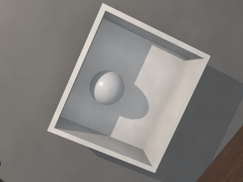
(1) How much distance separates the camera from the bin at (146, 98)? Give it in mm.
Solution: 446 millimetres
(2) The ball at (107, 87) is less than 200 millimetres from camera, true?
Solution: no
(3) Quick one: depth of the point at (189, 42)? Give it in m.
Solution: 0.445 metres
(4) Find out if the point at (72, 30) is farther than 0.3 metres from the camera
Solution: yes
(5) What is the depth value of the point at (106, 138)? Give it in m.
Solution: 0.424 metres
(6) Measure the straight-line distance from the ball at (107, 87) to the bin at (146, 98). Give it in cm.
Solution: 9.5 centimetres
